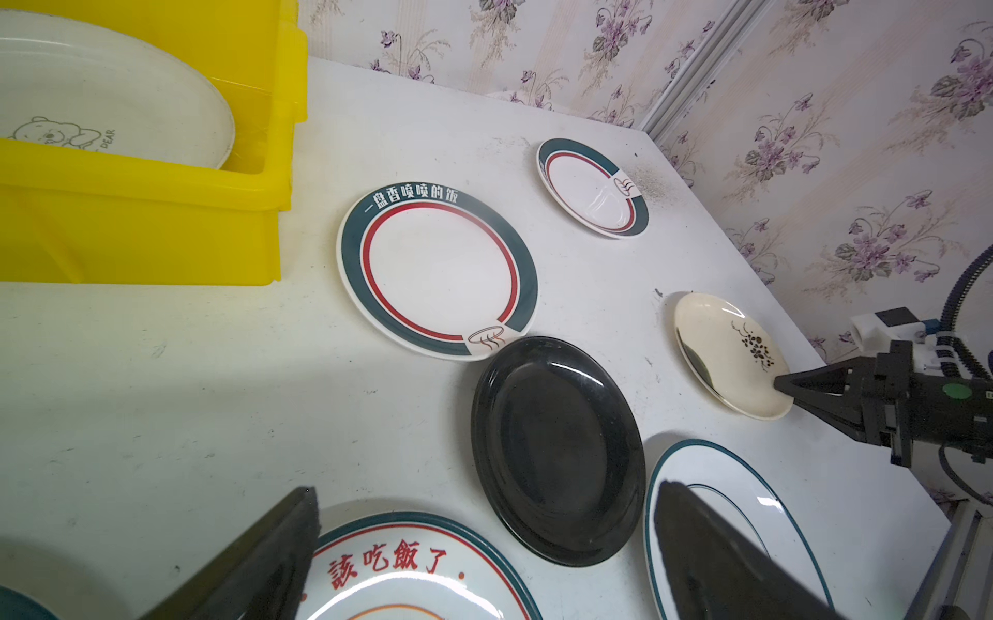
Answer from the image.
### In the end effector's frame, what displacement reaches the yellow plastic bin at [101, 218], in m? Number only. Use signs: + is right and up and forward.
[-0.19, +0.05, +0.11]

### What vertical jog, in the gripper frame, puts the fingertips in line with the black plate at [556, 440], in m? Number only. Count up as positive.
-0.12

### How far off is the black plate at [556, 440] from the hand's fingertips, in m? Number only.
0.19

